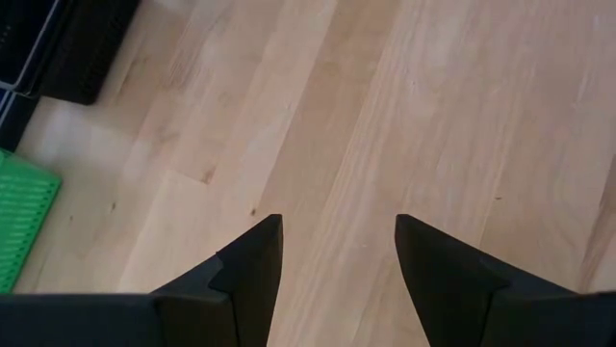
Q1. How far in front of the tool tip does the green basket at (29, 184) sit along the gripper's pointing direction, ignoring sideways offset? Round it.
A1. 16 centimeters

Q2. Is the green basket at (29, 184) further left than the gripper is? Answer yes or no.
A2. yes

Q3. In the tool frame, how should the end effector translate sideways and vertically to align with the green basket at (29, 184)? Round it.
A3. 26 centimeters to the left / 4 centimeters down

